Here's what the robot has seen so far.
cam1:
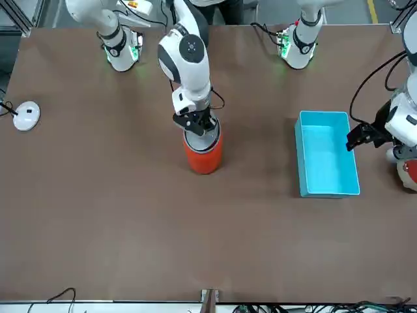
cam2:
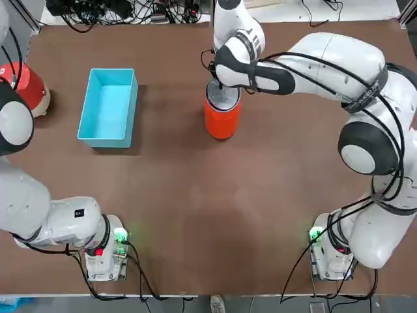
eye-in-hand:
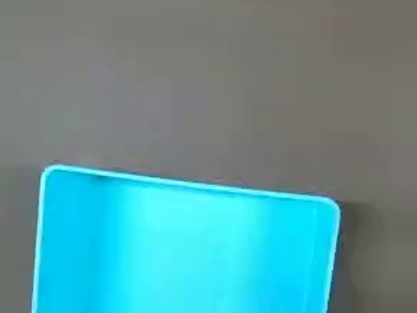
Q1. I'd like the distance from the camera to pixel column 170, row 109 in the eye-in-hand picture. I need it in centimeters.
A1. 55.7 cm.

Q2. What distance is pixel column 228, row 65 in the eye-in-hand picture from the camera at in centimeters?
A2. 55.0 cm.

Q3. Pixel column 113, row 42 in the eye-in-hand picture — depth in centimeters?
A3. 56.5 cm.

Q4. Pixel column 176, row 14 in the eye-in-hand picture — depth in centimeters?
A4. 55.7 cm.

